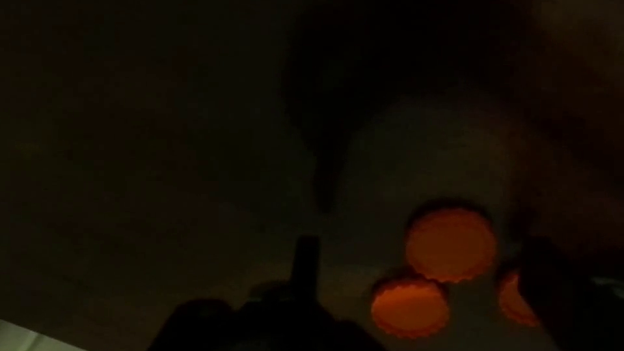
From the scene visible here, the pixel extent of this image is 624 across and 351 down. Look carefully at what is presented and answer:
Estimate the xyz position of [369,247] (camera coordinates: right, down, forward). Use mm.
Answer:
(22, 27, 176)

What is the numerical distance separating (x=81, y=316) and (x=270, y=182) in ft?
0.44

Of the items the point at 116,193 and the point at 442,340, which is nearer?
the point at 116,193

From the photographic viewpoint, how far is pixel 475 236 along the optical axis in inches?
6.19

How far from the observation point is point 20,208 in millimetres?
193

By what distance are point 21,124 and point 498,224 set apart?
0.17m

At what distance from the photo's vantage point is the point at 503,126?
0.14 m

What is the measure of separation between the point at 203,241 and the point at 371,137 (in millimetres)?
82

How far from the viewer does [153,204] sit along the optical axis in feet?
0.59

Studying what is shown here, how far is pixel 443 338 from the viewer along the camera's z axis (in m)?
0.20

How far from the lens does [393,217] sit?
166mm

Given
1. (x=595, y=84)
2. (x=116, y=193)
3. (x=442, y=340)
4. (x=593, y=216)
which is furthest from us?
(x=442, y=340)

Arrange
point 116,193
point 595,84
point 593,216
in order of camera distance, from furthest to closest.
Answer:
1. point 116,193
2. point 593,216
3. point 595,84

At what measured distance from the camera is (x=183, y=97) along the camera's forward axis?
15.0 centimetres

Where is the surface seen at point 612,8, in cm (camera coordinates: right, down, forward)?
(7.4, -4.1, 11.6)

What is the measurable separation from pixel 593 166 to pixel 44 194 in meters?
0.19

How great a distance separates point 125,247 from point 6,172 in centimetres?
5.0

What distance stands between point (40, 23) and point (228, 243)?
94 millimetres

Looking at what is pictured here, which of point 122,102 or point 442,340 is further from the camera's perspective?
point 442,340

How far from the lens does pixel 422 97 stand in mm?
137

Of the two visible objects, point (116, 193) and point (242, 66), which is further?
point (116, 193)

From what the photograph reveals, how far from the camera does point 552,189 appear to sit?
0.487ft

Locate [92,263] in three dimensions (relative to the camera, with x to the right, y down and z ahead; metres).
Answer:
(-0.093, 0.038, 0.207)
